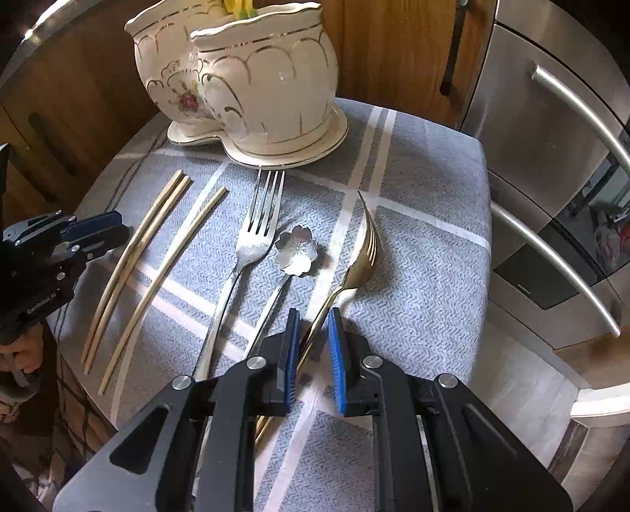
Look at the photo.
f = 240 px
<question>I want to know how far the flower spoon at (296, 249) is from the camera. I need it in millimeters. Format: JSON</question>
<answer>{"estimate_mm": 143}</answer>
<question>I want to know how far the grey cloth at (425, 252) is from the camera. I need it in millimeters. Format: JSON</question>
<answer>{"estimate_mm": 141}</answer>
<question>I want to know how far the gold fork at (364, 252) is from the camera. I need it in millimeters. Format: JSON</question>
<answer>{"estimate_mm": 138}</answer>
<question>I want to know how far the ceramic holder at (252, 75) is from the camera. I need it in millimeters. Format: JSON</question>
<answer>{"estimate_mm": 96}</answer>
<question>I want to know how far the surface at (328, 88) is from the camera. I need it in millimeters. Format: JSON</question>
<answer>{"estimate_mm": 122}</answer>
<question>I want to know how far the surface at (234, 57) is from the camera. I need it in millimeters. Format: JSON</question>
<answer>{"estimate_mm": 87}</answer>
